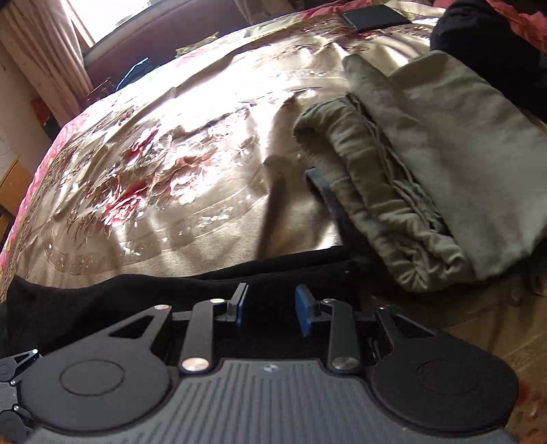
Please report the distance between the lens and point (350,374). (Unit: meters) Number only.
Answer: 0.053
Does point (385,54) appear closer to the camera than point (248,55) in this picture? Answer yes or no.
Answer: Yes.
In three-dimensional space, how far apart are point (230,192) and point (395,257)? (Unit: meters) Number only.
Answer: 0.192
